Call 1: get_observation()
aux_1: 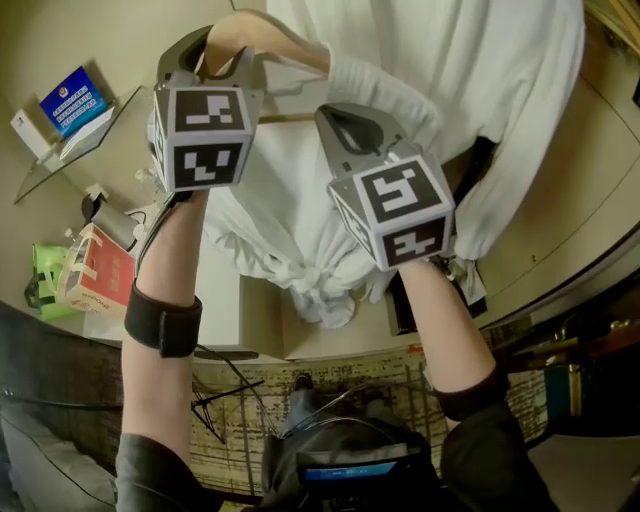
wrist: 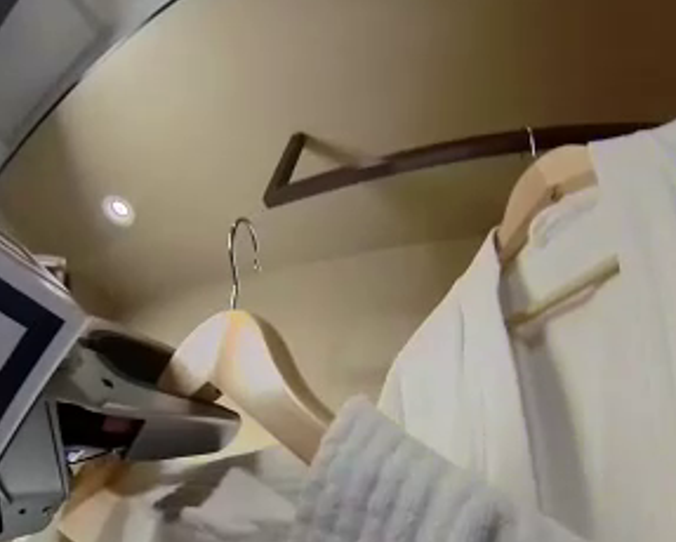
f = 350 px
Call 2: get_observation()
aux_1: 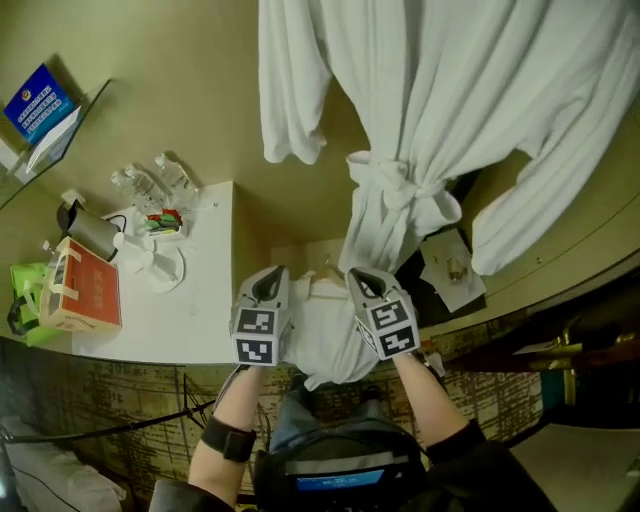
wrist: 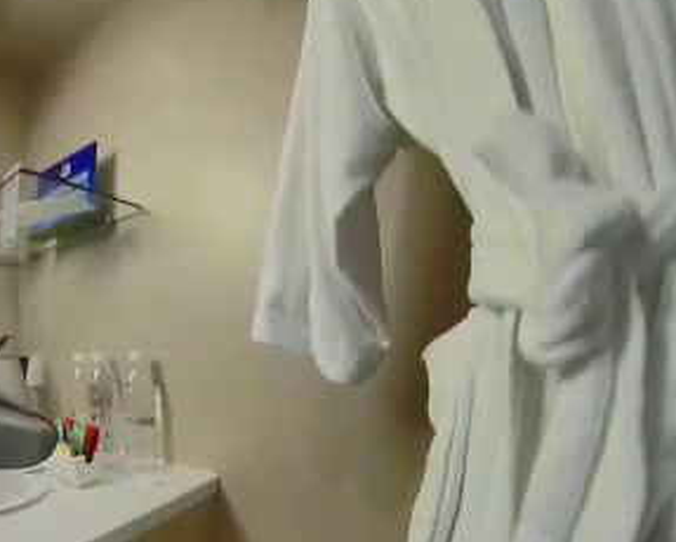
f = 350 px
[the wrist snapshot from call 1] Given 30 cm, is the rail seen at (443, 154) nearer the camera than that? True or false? false
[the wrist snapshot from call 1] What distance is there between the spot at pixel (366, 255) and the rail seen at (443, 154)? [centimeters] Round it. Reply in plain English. The distance from the spot at pixel (366, 255) to the rail seen at (443, 154) is 38 cm.
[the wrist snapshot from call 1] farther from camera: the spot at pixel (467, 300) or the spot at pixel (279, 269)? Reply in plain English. From the camera's viewpoint, the farther of the spot at pixel (467, 300) and the spot at pixel (279, 269) is the spot at pixel (279, 269).
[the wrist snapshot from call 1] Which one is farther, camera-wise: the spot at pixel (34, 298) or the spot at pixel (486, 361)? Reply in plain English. Between the spot at pixel (34, 298) and the spot at pixel (486, 361), the one lying at greater depth is the spot at pixel (486, 361).
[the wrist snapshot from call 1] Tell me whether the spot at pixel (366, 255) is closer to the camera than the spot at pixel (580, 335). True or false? false
